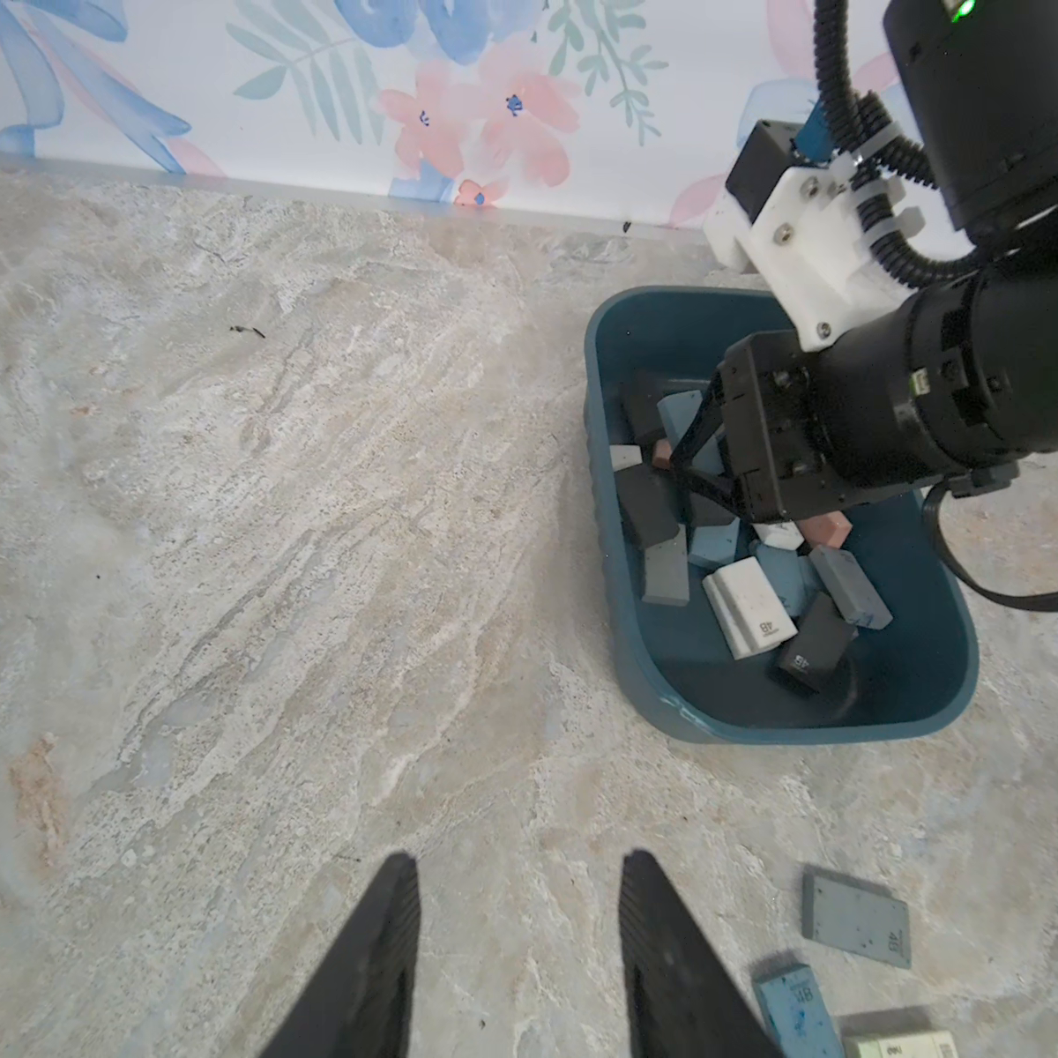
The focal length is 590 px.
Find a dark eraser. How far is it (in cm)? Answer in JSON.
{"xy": [644, 504], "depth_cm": 32.9}
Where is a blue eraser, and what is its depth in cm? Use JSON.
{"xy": [791, 1001], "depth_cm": 24.7}
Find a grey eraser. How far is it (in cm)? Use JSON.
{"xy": [855, 597], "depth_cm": 30.3}
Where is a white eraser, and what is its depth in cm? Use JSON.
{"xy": [791, 541], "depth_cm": 33.1}
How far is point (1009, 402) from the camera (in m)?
0.170
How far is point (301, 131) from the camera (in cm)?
44.6
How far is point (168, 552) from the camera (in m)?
0.313
